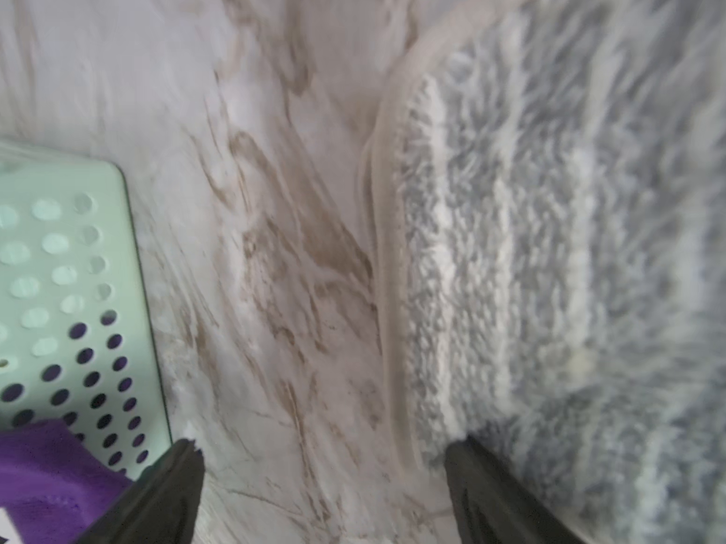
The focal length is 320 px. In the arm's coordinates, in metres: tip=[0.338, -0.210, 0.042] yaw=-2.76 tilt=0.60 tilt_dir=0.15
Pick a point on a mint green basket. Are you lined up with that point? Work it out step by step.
Mint green basket: pixel (9, 261)
Going straight down, the gripper lands at: (367, 393)
Gap right in the image ≈ -0.130 m
Gap up in the image ≈ 0.041 m
Image right, in the arm's axes = (cos(yaw), sin(yaw)) = (cos(-2.76), sin(-2.76)) = (-0.928, -0.372)
Image up, in the arm's axes = (-sin(yaw), cos(yaw)) = (0.372, -0.928)
Move = gap right × image right + gap up × image up = -0.130 × (-0.928, -0.372) + 0.041 × (0.372, -0.928) = (0.136, 0.010) m
New position = tip + move = (0.338, -0.210) + (0.136, 0.010) = (0.474, -0.200) m
Length of the move = √(0.136² + 0.010²) = 0.136 m
Lined up (within 0.02 m)? 0.136 ≥ 0.02, so no
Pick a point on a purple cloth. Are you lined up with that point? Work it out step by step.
Purple cloth: pixel (27, 470)
Going straight down, the gripper lands at: (367, 393)
Gap right in the image ≈ -0.107 m
Gap up in the image ≈ -0.030 m
Image right, in the arm's axes = (cos(yaw), sin(yaw)) = (cos(-2.76), sin(-2.76)) = (-0.928, -0.372)
Image up, in the arm's axes = (-sin(yaw), cos(yaw)) = (0.372, -0.928)
Move = gap right × image right + gap up × image up = -0.107 × (-0.928, -0.372) + (-0.030) × (0.372, -0.928) = (0.088, 0.068) m
New position = tip + move = (0.338, -0.210) + (0.088, 0.068) = (0.426, -0.142) m
Length of the move = √(0.088² + 0.068²) = 0.111 m
Lined up (within 0.02 m)? 0.111 ≥ 0.02, so no
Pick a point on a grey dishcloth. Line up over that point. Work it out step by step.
Grey dishcloth: pixel (575, 175)
Going straight down, the gripper lands at: (367, 393)
Gap right in the image ≈ 0.046 m
Gap up in the image ≈ 0.075 m
Image right, in the arm's axes = (cos(yaw), sin(yaw)) = (cos(-2.76), sin(-2.76)) = (-0.928, -0.372)
Image up, in the arm's axes = (-sin(yaw), cos(yaw)) = (0.372, -0.928)
Move = gap right × image right + gap up × image up = 0.046 × (-0.928, -0.372) + 0.075 × (0.372, -0.928) = (-0.015, -0.087) m
New position = tip + move = (0.338, -0.210) + (-0.015, -0.087) = (0.323, -0.297) m
Length of the move = √((-0.015)² + (-0.087)²) = 0.088 m
Already lined up (within 0.02 m)? 0.088 ≥ 0.02, so no
